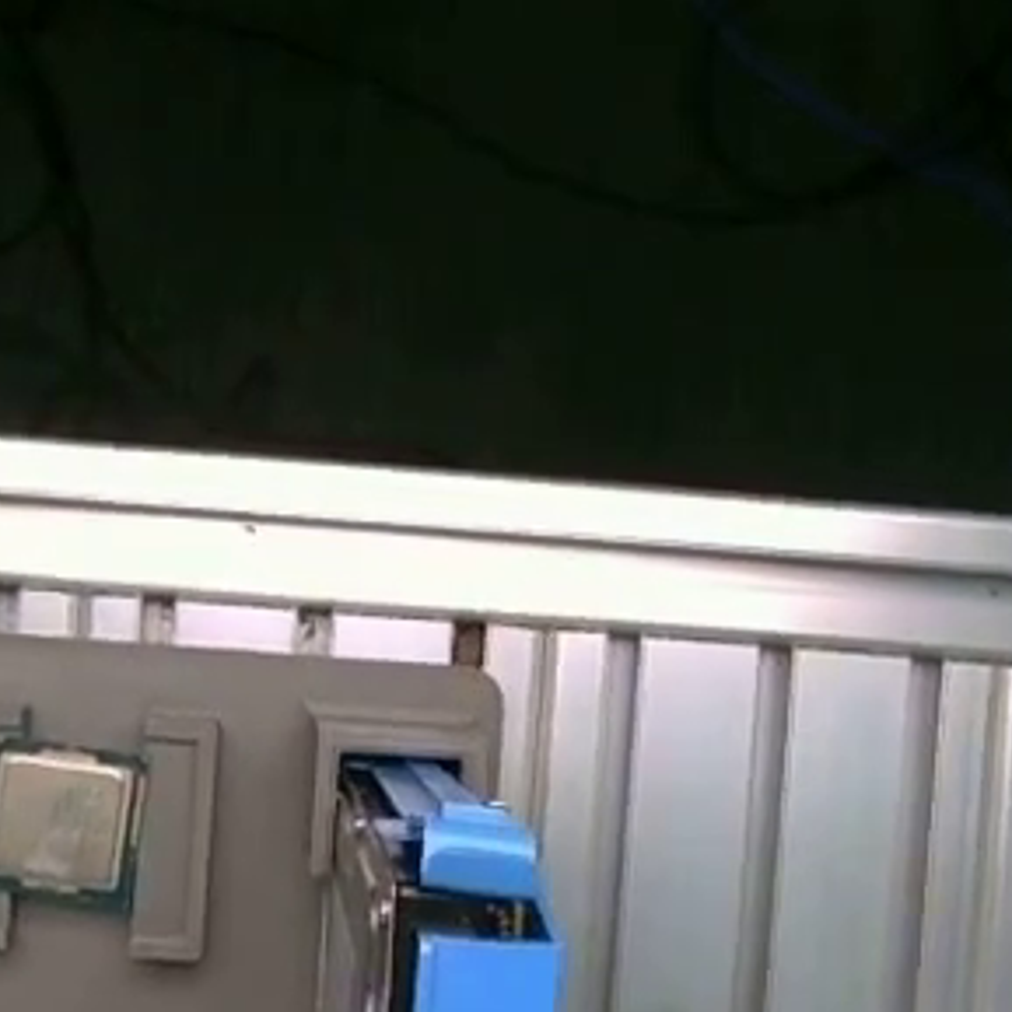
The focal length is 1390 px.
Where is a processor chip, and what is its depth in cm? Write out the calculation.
Location: (68, 807)
Opposite edges: (52, 891), (72, 752)
Size in the image = sqrt((72 - 52)^2 + (891 - 752)^2) = 140 px
Real size ≈ 3.4 cm
Distance = focal length * real size / size in the image = 1390 * 3.4 / 140 = 33.8 cm
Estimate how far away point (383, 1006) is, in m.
0.20
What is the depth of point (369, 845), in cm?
23.8
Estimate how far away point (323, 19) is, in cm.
117.1
